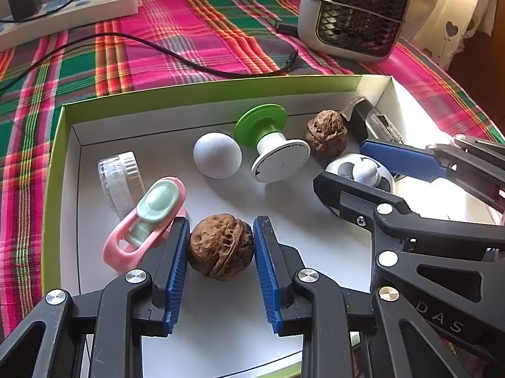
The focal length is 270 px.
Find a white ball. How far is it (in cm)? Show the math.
Location: (217, 155)
Edges: (192, 155), (241, 155)
Size in pixels = 241 - 192 = 49 px
True size ≈ 2.5 cm
Depth = focal length × true size / size in pixels = 270 × 2.5 / 49 = 13.8 cm
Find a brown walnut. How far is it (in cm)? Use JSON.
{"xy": [220, 246], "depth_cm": 10.2}
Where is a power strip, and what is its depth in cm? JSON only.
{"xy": [82, 13], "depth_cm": 26.4}
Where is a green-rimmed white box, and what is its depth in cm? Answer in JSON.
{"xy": [58, 165], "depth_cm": 11.4}
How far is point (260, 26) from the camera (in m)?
0.29
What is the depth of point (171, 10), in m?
0.31
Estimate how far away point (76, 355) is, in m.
0.06
